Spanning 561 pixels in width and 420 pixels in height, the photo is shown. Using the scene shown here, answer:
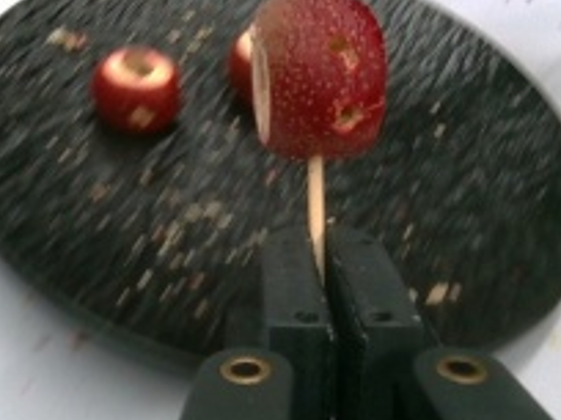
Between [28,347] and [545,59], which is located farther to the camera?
[545,59]

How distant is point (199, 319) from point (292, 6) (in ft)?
0.28

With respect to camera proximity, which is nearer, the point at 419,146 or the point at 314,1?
the point at 314,1

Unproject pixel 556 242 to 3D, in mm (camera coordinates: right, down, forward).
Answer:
(83, 10, 184)

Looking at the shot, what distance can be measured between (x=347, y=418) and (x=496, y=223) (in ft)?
0.43

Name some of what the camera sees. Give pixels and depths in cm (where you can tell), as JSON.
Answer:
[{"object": "black round plate", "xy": [499, 218], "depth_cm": 19.5}, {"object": "thin wooden skewer", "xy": [317, 204]}]

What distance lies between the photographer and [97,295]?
5.62 inches

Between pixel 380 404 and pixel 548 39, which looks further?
pixel 548 39

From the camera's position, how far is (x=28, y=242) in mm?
149

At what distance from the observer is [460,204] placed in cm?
20.0

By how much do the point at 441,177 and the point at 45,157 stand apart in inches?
5.14

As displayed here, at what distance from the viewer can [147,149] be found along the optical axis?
195 millimetres

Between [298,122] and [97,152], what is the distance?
11.8 centimetres

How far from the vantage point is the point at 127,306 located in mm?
143

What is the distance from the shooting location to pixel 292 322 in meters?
0.07

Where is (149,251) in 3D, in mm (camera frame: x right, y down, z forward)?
(-36, 11, 163)

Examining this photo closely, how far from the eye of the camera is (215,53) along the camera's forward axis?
23.8 cm

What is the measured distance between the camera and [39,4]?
0.22 m
